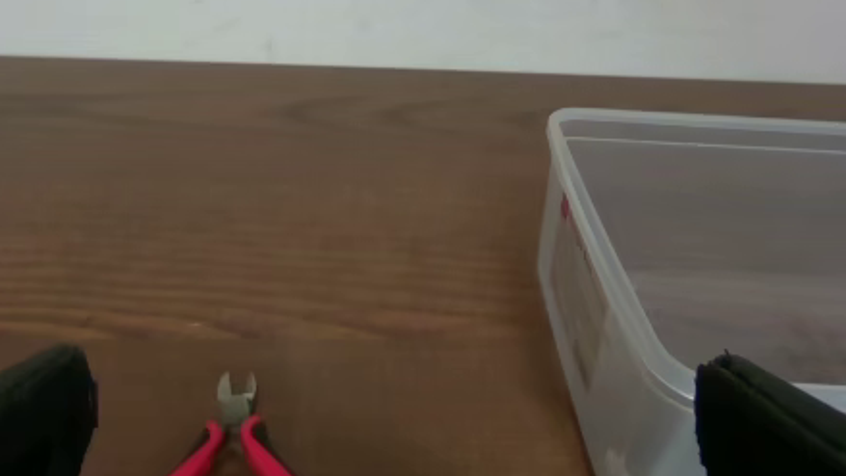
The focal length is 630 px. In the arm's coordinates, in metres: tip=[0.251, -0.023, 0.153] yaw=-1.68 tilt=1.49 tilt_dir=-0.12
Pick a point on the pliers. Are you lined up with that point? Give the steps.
Pliers: pixel (237, 423)
Where the gripper would land if lowered vertically: below the picture
Offset right in the picture ≈ -0.059 m
Offset up in the picture ≈ 0.111 m
Picture right, in the arm's axes = (cos(yaw), sin(yaw)) = (cos(-1.68), sin(-1.68)) = (-0.109, -0.994)
Picture up, in the arm's axes = (-sin(yaw), cos(yaw)) = (0.994, -0.109)
Move = offset right × picture right + offset up × picture up = -0.059 × (-0.109, -0.994) + 0.111 × (0.994, -0.109) = (0.117, 0.047) m
New position = tip + move = (0.251, -0.023) + (0.117, 0.047) = (0.368, 0.024) m
Distance to move = √(0.117² + 0.047²) = 0.126 m
Lined up (within 0.02 m)? 0.126 ≥ 0.02, so no
